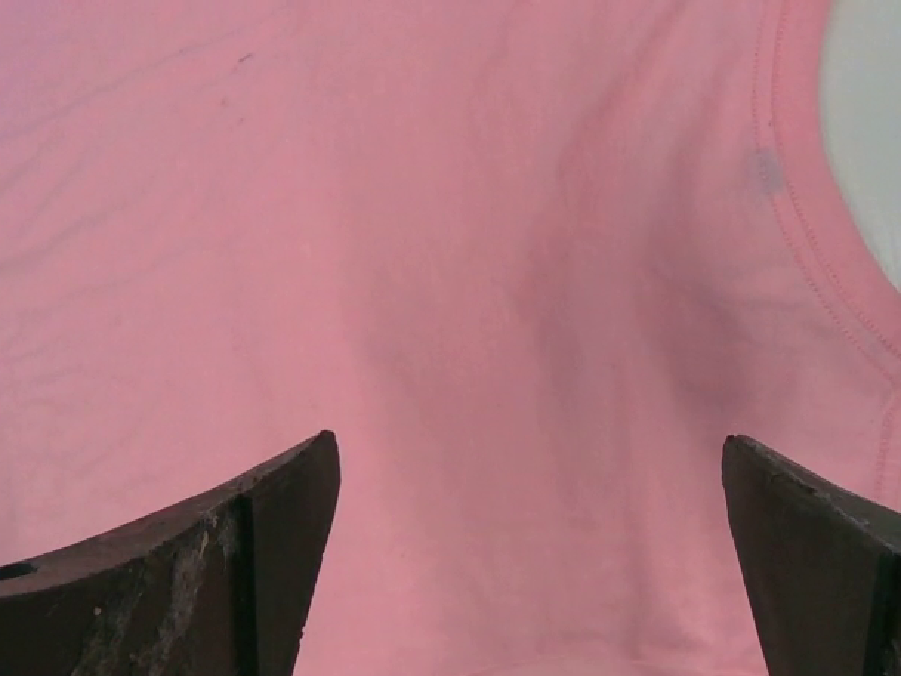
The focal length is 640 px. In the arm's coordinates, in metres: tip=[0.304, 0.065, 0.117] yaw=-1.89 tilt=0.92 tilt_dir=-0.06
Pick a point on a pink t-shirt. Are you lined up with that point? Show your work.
Pink t-shirt: at (451, 230)
Going straight down, the gripper lands at: (617, 415)
Gap right in the image ~ -0.069 m
Gap up in the image ~ 0.074 m
Image right, in the arm's axes = (cos(yaw), sin(yaw)) = (cos(-1.89), sin(-1.89)) = (-0.314, -0.949)
Image up, in the arm's axes = (-sin(yaw), cos(yaw)) = (0.949, -0.314)
Move = gap right * image right + gap up * image up = -0.069 * (-0.314, -0.949) + 0.074 * (0.949, -0.314) = (0.092, 0.042) m
Goal = tip + move = (0.304, 0.065) + (0.092, 0.042) = (0.396, 0.107) m
Length of the move = sqrt(0.092**2 + 0.042**2) = 0.101 m
Lined up (within 0.02 m)? 0.101 >= 0.02, so no
